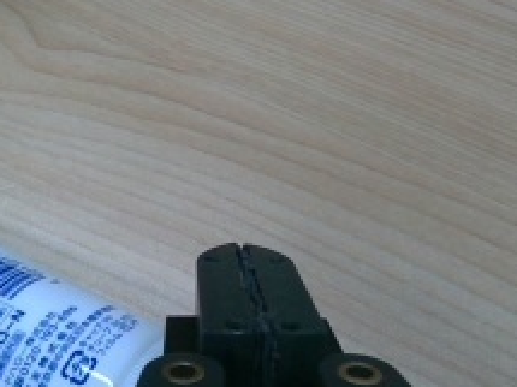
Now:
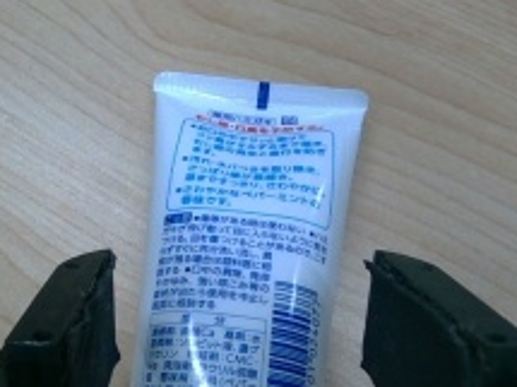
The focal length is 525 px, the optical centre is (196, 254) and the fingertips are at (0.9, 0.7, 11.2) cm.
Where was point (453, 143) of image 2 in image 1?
[234, 153]
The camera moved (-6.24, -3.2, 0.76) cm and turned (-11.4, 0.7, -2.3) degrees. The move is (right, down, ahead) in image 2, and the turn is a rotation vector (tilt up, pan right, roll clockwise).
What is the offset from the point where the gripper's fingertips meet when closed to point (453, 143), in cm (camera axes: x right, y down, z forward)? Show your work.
Same point in image 1: (234, 153)
Lens distortion: small
With the camera's turn undone = (234, 153) rotated by (11.4, -0.7, 2.3) degrees = (236, 41)
Disparity in x = 236 - 453 = -217 px
Pixels from centre = 236 - 196 = 40 px
Depth = (focal length * move right - pixels from centre * move ahead) / disparity = (525 * (-6.24) - 40 * 0.76) / (-217) = (-3276 - 30.4) / (-217) = -3306.4 / (-217) = 15.2 cm
Right of the camera = (x - centre x) * depth / focal length = (453 - 196) * 15.2 / 525 = 7.4 cm
Down from the camera = (y - centre y) * depth / focal length = (143 - 254) * 15.2 / 525 = -3.2 cm
Offset = (right, down, depth) - fingertips = (7.4, -3.2, 15.2) - (0.9, 0.7, 11.2) = (6.5, -3.9, 4.0) cm
Between the fingers? no
